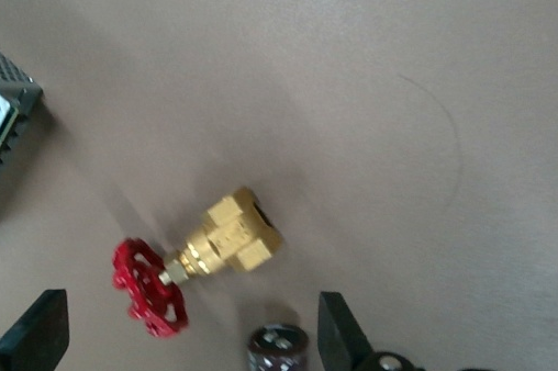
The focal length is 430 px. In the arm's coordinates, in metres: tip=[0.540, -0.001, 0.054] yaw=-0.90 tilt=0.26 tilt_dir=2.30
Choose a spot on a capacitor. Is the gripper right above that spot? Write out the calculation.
Capacitor: at (277, 369)
Going straight down, the gripper lands at: (218, 278)
Offset right in the image ~ 0.027 m
Offset up in the image ~ -0.041 m
Image right, in the arm's axes = (cos(yaw), sin(yaw)) = (cos(-0.90), sin(-0.90)) = (0.622, -0.783)
Image up, in the arm's axes = (-sin(yaw), cos(yaw)) = (0.783, 0.622)
Move = offset right * image right + offset up * image up = 0.027 * (0.622, -0.783) + (-0.041) * (0.783, 0.622) = (-0.015, -0.047) m
Target = tip + move = (0.540, -0.001) + (-0.015, -0.047) = (0.525, -0.048) m
Length of the move = sqrt((-0.015)**2 + (-0.047)**2) = 0.049 m
Lined up (within 0.02 m)? 0.049 >= 0.02, so no
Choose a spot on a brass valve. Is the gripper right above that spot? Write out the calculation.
Brass valve: at (200, 265)
Going straight down, the gripper lands at: (218, 278)
Offset right in the image ~ -0.008 m
Offset up in the image ~ 0.006 m
Image right, in the arm's axes = (cos(yaw), sin(yaw)) = (cos(-0.90), sin(-0.90)) = (0.622, -0.783)
Image up, in the arm's axes = (-sin(yaw), cos(yaw)) = (0.783, 0.622)
Move = offset right * image right + offset up * image up = -0.008 * (0.622, -0.783) + 0.006 * (0.783, 0.622) = (0.000, 0.010) m
Target = tip + move = (0.540, -0.001) + (0.000, 0.010) = (0.540, 0.009) m
Length of the move = sqrt(0.000**2 + 0.010**2) = 0.010 m
Lined up (within 0.02 m)? 0.010 < 0.02, so yes
